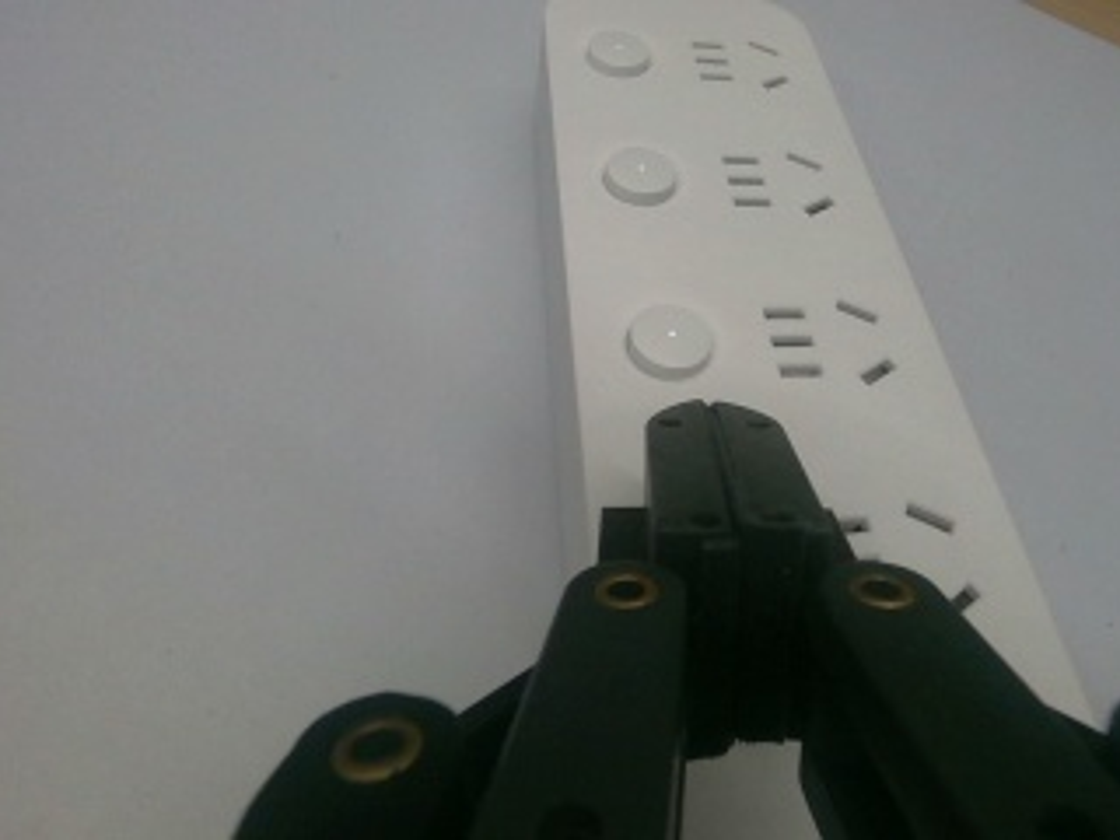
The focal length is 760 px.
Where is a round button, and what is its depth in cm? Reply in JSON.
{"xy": [670, 337], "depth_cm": 13.5}
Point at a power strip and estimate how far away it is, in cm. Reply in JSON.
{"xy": [740, 225], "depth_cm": 15.7}
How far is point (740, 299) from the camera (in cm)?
14.6
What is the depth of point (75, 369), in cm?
15.2
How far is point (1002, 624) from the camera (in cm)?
9.4
